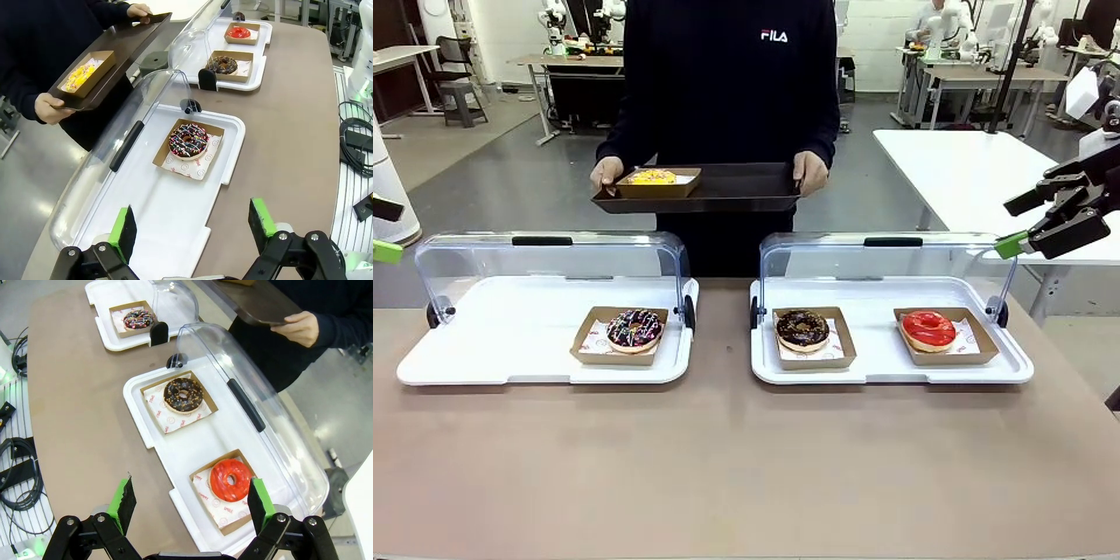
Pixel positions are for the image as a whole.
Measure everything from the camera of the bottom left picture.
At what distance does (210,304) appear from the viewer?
2.15 m

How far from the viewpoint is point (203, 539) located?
0.38 metres

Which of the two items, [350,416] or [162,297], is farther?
[350,416]

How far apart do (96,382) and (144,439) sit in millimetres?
211

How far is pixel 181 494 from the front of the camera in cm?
41.8

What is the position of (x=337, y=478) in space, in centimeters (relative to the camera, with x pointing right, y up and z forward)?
(98.3, -34.8, 109.3)

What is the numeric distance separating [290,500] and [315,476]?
0.19 meters

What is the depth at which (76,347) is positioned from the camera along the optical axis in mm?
541

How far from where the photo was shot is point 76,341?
0.55 m

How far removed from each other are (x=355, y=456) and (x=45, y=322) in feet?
8.41

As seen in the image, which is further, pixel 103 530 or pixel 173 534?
pixel 173 534

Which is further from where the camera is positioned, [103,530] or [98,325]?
[98,325]

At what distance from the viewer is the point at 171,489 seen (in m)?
0.40

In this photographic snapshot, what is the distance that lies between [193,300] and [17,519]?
832 millimetres

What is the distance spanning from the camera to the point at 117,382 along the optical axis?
0.51m

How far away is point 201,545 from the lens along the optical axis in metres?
0.37

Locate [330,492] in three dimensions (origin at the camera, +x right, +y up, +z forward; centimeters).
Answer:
(89.1, -42.2, 104.8)
